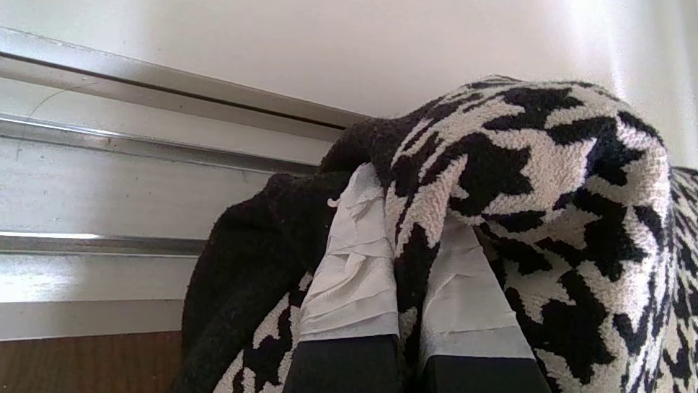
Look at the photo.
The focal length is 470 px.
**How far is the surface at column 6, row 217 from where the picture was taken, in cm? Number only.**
17

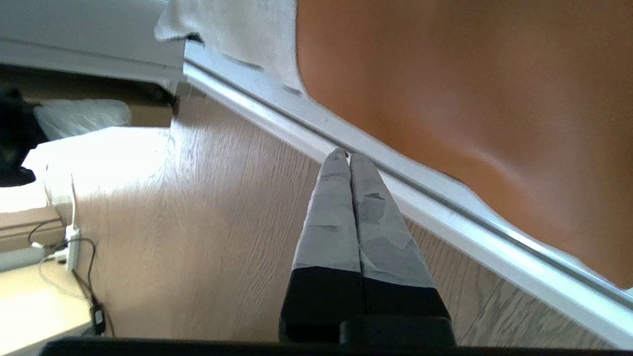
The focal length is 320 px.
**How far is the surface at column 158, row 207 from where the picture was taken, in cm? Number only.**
76

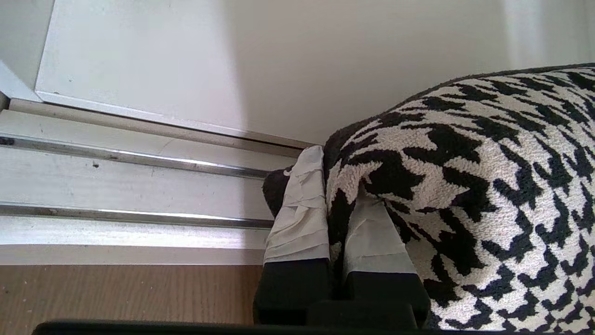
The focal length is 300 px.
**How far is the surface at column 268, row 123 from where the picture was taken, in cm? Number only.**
26

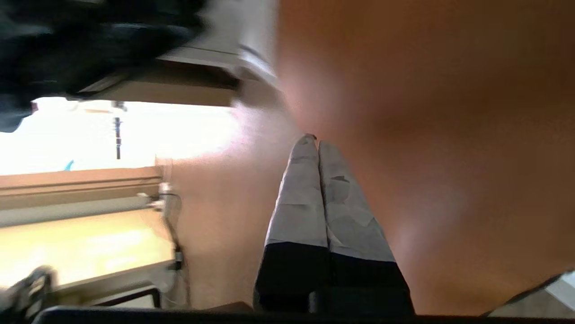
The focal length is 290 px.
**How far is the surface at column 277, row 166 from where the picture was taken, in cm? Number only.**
57

